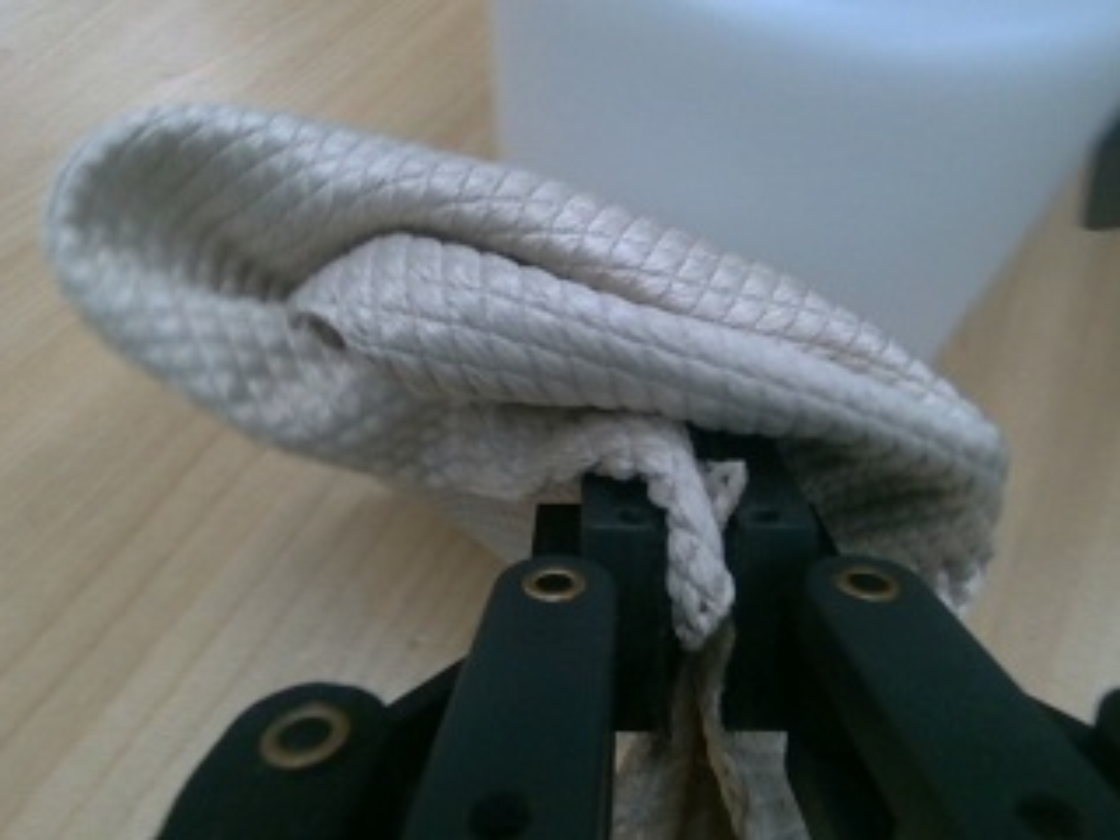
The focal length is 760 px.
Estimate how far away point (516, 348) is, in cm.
8.7
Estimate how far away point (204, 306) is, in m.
0.10
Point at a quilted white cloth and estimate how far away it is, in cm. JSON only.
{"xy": [449, 327], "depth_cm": 8.8}
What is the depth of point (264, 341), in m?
0.10
